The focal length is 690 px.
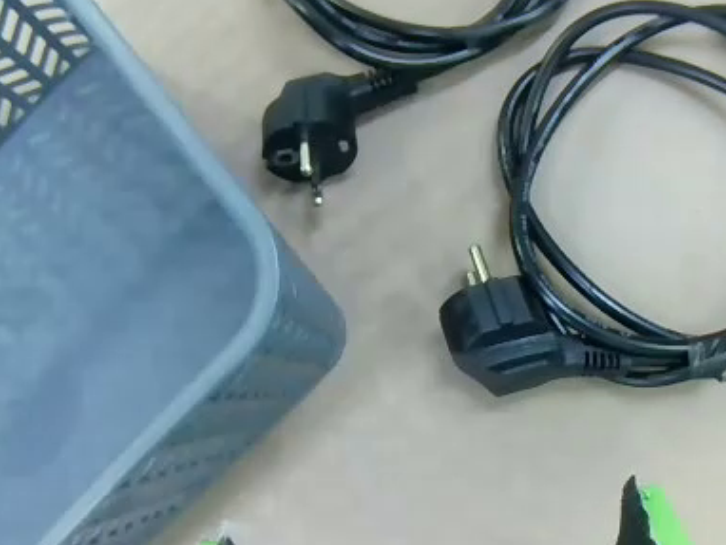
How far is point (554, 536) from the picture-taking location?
244 millimetres

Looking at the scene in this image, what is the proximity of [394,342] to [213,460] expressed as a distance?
86mm

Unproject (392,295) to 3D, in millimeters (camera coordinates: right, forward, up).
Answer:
(12, 272, -9)

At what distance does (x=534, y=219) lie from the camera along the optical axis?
0.843 feet

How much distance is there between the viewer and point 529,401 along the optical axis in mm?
255

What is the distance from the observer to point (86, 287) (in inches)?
11.66

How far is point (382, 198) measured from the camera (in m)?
0.280

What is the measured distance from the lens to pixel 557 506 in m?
0.246

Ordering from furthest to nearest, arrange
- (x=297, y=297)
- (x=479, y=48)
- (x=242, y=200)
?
1. (x=479, y=48)
2. (x=297, y=297)
3. (x=242, y=200)

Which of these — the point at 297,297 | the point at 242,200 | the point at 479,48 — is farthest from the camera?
the point at 479,48

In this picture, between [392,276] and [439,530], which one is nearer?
[439,530]

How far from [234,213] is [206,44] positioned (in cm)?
18.9

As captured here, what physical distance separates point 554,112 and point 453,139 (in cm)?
4.3

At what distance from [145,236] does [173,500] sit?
12.0 cm

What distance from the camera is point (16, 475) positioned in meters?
0.288

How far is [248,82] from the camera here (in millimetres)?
302

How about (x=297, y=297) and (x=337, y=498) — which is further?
(x=337, y=498)

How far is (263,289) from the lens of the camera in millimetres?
148

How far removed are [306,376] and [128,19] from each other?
21.2 centimetres

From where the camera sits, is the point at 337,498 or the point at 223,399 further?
the point at 337,498

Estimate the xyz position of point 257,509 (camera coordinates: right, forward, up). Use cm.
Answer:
(-4.4, 26.7, -9.5)

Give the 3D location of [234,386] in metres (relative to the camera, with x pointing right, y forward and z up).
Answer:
(-0.031, 0.160, -0.026)

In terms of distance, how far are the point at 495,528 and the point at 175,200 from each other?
191 millimetres
